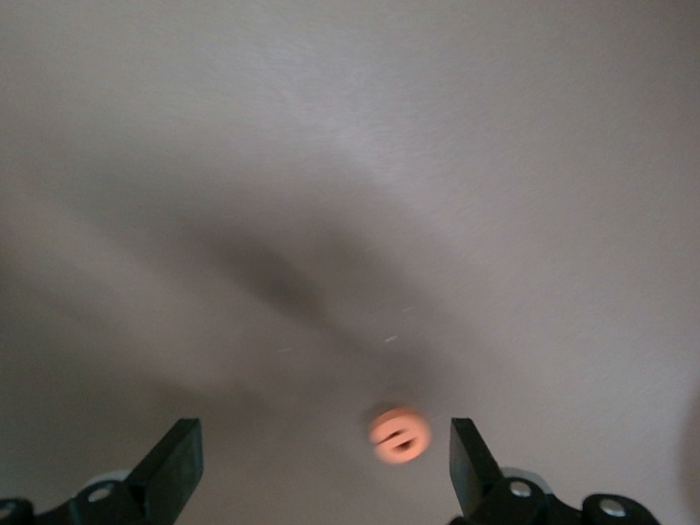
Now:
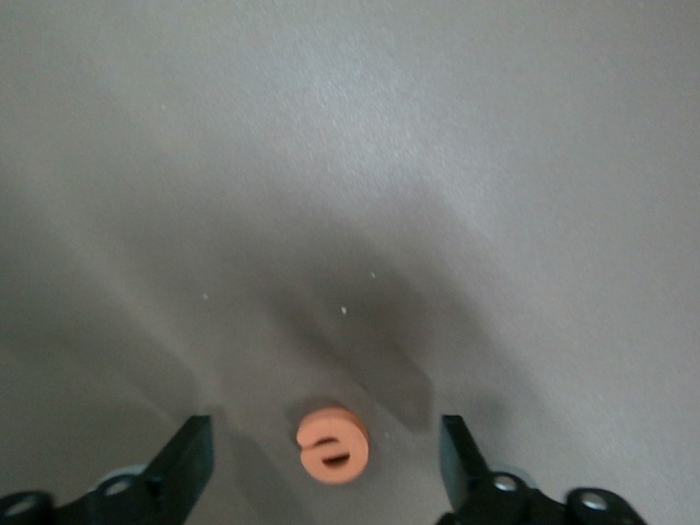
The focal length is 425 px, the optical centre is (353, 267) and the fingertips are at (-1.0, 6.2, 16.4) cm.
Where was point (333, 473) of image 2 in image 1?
[404, 453]
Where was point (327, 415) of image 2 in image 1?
[392, 415]
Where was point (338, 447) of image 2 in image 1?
[404, 437]
